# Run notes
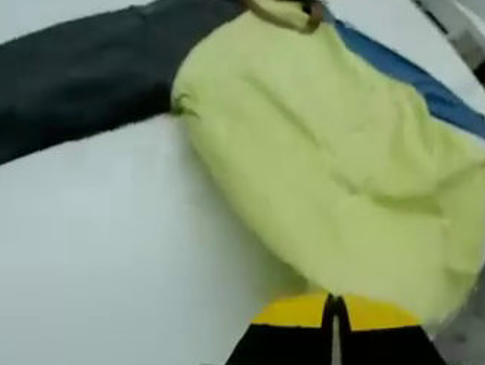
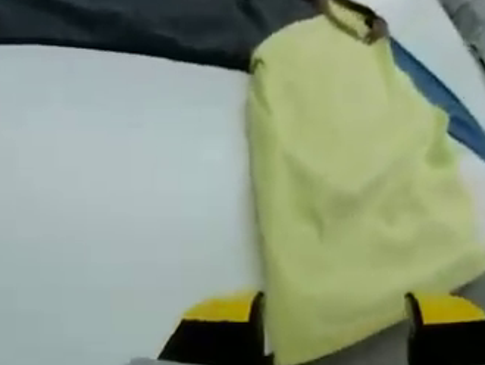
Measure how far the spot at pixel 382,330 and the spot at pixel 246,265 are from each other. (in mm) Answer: 142
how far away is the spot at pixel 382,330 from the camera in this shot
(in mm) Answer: 236
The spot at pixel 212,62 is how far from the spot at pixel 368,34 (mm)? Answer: 285
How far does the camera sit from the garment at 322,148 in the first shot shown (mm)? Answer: 253
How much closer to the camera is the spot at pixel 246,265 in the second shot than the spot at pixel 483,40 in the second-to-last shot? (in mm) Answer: 1266
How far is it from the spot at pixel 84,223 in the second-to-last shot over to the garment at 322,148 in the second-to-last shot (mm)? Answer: 191
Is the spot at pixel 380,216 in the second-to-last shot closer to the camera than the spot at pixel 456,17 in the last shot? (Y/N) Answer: Y
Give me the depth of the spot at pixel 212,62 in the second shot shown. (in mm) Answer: 261
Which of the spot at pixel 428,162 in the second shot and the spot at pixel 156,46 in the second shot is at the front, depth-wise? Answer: spot at pixel 156,46 in the second shot
